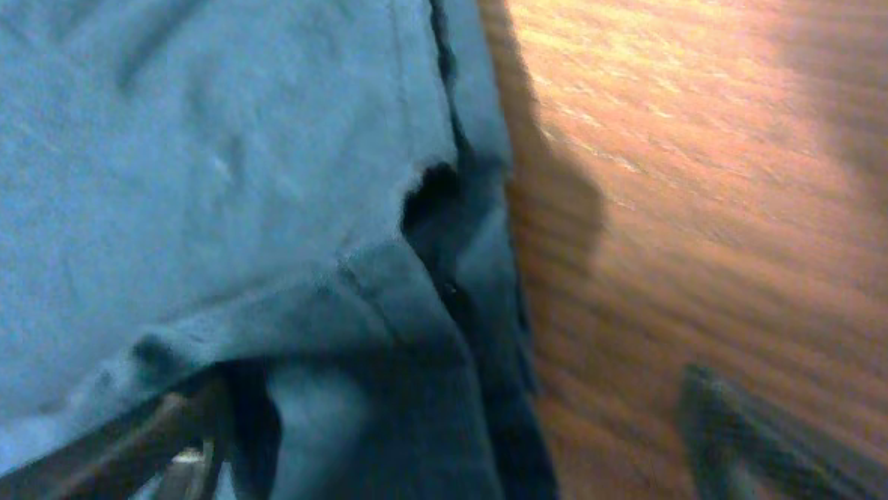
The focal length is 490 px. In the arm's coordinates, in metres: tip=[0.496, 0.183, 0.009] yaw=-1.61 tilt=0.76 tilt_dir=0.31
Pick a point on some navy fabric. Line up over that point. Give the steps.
Navy fabric: at (243, 145)
Spot straight below the gripper: (462, 403)
Gap right in the image ≈ -0.067 m
Gap up in the image ≈ 0.068 m
Image right, in the arm's axes = (cos(yaw), sin(yaw)) = (cos(-1.61), sin(-1.61)) = (-0.039, -0.999)
Image up, in the arm's axes = (-sin(yaw), cos(yaw)) = (0.999, -0.039)
Move = gap right × image right + gap up × image up = -0.067 × (-0.039, -0.999) + 0.068 × (0.999, -0.039) = (0.071, 0.064) m
New position = tip + move = (0.496, 0.183) + (0.071, 0.064) = (0.567, 0.247) m
Distance to move = √(0.071² + 0.064²) = 0.096 m
Lined up already (within 0.02 m)? 0.096 ≥ 0.02, so no
